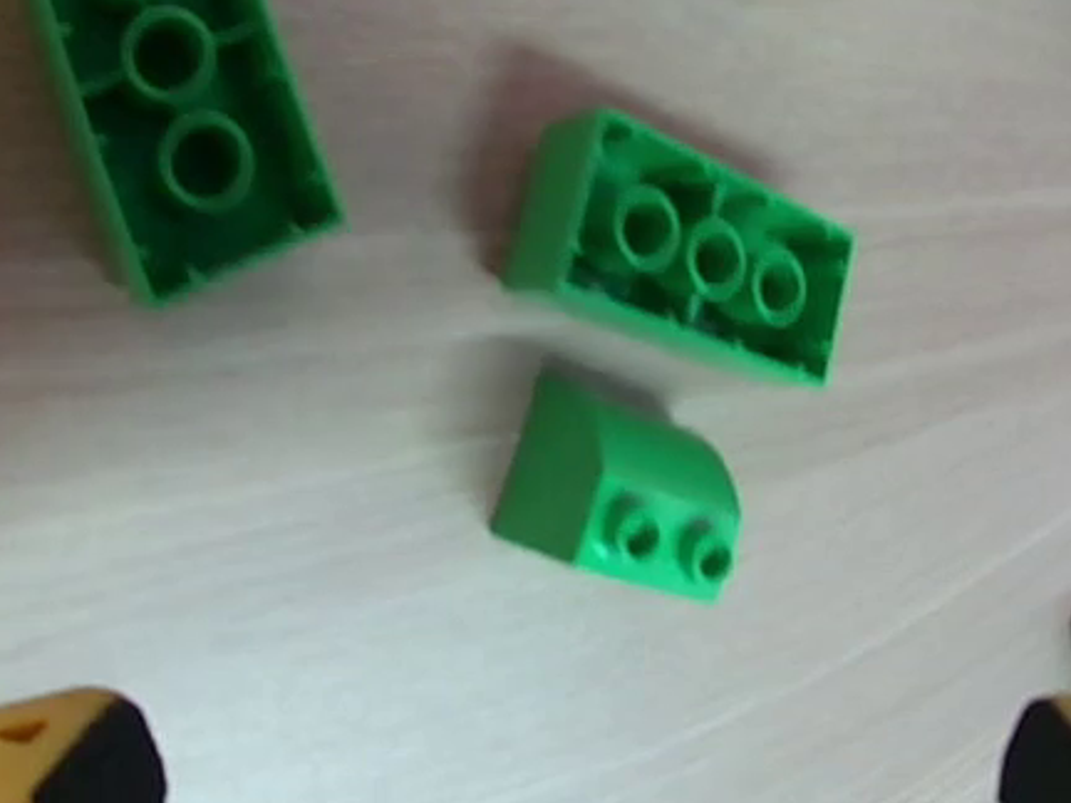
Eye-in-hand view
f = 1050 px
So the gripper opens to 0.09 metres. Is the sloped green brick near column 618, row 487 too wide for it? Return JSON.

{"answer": false}

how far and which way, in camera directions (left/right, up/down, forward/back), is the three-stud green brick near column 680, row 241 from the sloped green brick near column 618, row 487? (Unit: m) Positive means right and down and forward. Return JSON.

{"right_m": 0.011, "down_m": -0.039, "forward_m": 0.019}

